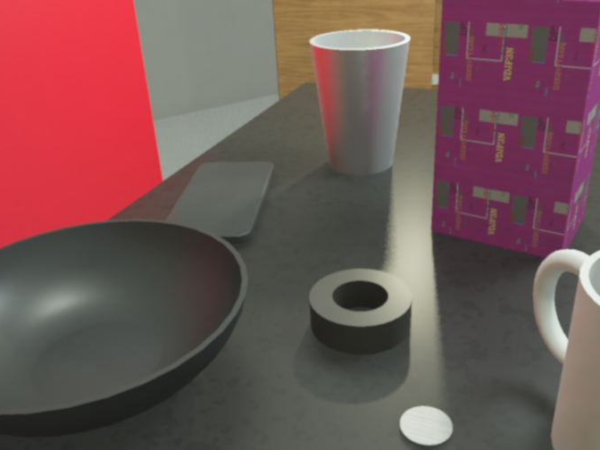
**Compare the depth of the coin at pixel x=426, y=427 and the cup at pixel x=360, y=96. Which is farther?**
the cup

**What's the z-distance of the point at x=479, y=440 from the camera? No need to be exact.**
~0.28 metres

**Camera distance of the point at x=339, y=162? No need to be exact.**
~0.56 metres

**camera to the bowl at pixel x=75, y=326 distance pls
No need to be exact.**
~0.37 metres

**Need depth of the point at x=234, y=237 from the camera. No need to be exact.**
~0.45 metres

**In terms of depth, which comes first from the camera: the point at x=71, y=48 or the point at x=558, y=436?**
the point at x=558, y=436

